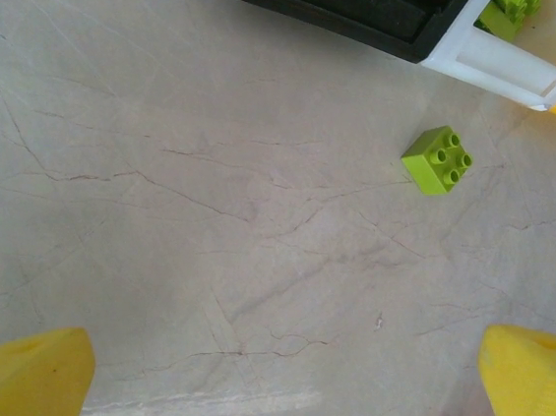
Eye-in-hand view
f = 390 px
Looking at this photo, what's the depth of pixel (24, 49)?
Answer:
The camera is 6.3in from pixel (24, 49).
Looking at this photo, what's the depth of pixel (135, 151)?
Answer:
The camera is 7.0in from pixel (135, 151).
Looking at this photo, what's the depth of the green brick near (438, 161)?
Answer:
The camera is 9.0in from the green brick near (438, 161).
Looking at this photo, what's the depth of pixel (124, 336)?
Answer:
The camera is 6.8in from pixel (124, 336).
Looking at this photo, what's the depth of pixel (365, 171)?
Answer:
The camera is 9.2in from pixel (365, 171).
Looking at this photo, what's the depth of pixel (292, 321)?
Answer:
The camera is 8.3in from pixel (292, 321).
